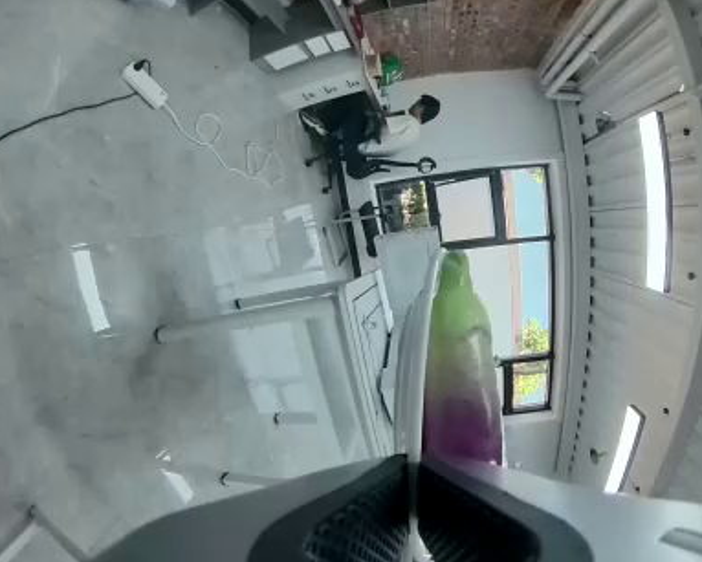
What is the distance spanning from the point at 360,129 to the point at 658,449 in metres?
3.954

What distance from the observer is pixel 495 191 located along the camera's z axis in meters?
3.134

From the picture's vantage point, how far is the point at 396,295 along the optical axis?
3.646 feet

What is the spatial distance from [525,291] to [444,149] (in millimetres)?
2088

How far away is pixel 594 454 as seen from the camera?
1718 mm

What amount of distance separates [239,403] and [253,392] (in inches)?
5.05

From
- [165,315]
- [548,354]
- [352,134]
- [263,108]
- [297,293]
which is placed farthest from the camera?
[548,354]

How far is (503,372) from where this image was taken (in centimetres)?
341.2

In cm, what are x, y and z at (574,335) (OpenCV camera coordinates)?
(278.5, 61.9, 270.1)

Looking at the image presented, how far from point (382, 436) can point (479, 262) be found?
3.058 meters

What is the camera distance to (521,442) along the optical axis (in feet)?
10.383

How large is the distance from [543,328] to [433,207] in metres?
2.247

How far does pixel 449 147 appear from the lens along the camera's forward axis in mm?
3002

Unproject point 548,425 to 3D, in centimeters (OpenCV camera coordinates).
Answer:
(285.9, 209.9, 301.1)

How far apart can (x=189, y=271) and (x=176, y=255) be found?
91 mm

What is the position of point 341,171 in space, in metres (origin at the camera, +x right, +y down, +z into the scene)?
(-0.134, -1.296, 3.272)

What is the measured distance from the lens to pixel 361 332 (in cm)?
77.1

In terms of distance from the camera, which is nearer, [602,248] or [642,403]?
[642,403]

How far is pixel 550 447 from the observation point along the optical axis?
3.032 metres

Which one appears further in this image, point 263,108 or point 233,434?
point 263,108

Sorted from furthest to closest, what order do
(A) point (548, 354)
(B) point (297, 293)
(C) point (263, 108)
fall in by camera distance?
(A) point (548, 354), (C) point (263, 108), (B) point (297, 293)

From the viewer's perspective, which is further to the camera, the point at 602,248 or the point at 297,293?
the point at 602,248

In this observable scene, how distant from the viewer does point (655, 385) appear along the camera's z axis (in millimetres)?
1368
